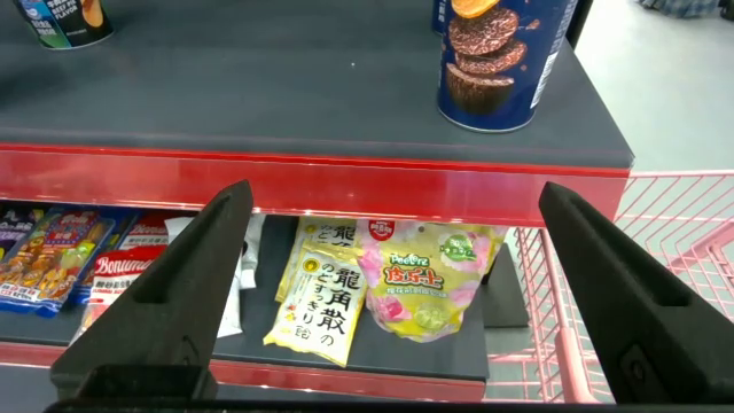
(1) What's the depth to pixel (286, 143)? Use a full sentence.
Solution: Pixel (286, 143) appears at a camera distance of 23.4 cm.
(2) Range to pixel (231, 158)? Use a full sentence.
Solution: Looking through the camera, pixel (231, 158) is about 23.5 cm away.
(3) At what distance from the camera does pixel (490, 110) appear? Use a full sentence.
Solution: The depth of pixel (490, 110) is 22.5 cm.
(4) How far away does pixel (307, 259) sit from the point where this was shot? Use a full sentence.
Solution: Relative to the camera, pixel (307, 259) sits at a depth of 64.3 cm.
